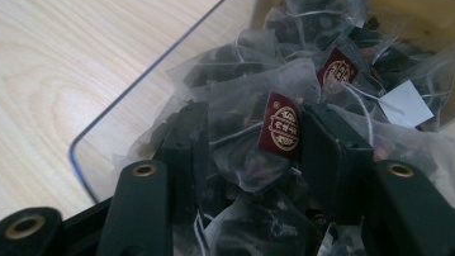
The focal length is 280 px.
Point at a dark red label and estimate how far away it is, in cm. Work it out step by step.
Location: (279, 138)
Edges: (278, 154), (288, 98)
Span in pixels = sqrt((288 - 278)^2 + (154 - 98)^2) = 57 px
Actual span ≈ 1.8 cm
Distance = focal length * actual span / span in pixels = 280 * 1.8 / 57 = 8.8 cm
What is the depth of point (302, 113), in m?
0.09
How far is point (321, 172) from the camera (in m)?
0.08
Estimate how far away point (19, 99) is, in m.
0.16
